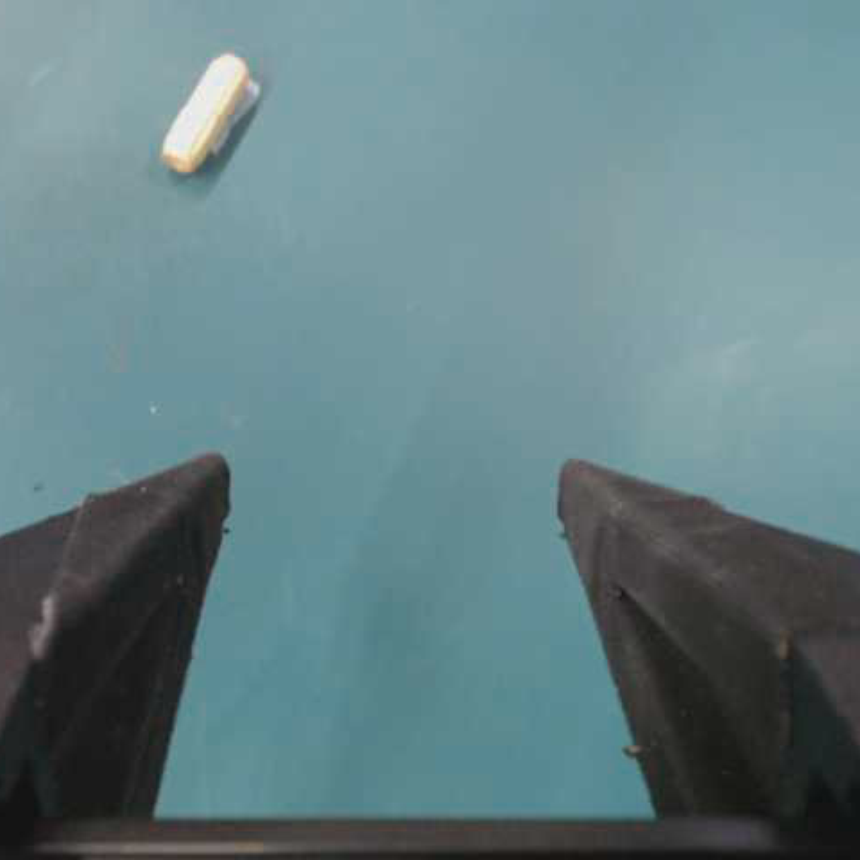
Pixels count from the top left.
Question: wondering how long the small cream cylindrical rod is
(in centimeters) Digits only.
Answer: 2.5

Question: What does the small cream cylindrical rod measure across? (in centimeters) Digits only.
Answer: 1.0

